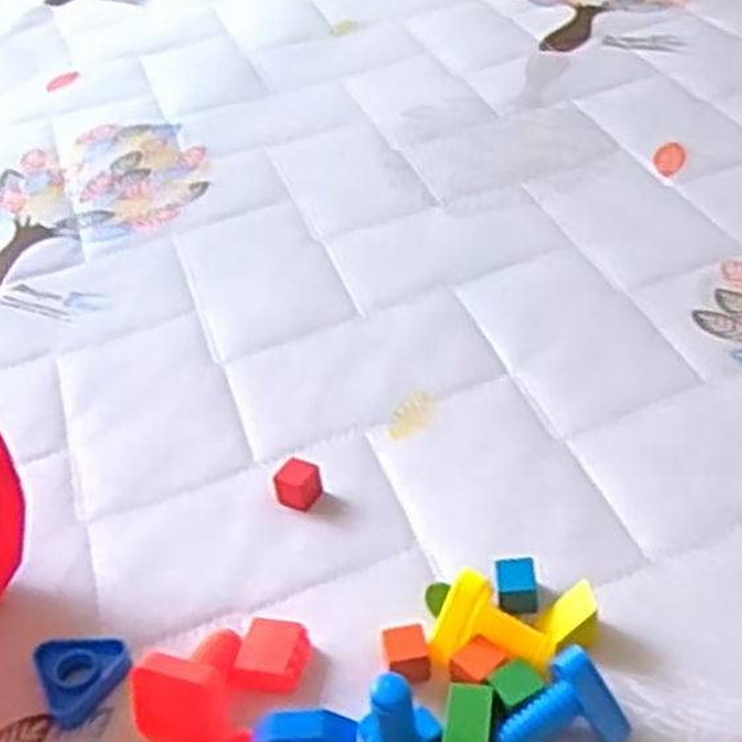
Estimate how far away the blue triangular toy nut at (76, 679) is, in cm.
51.7
